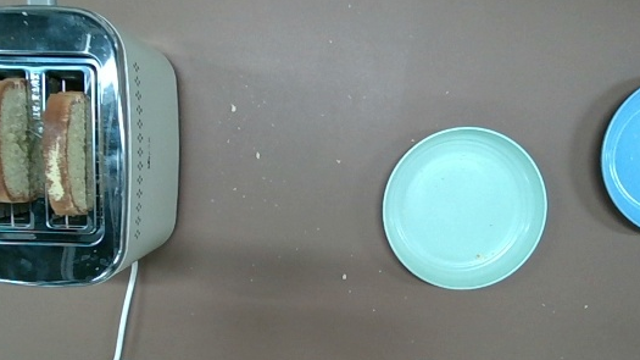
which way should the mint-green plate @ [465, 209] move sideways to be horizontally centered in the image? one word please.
left
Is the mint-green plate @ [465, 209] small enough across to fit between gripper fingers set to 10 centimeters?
no
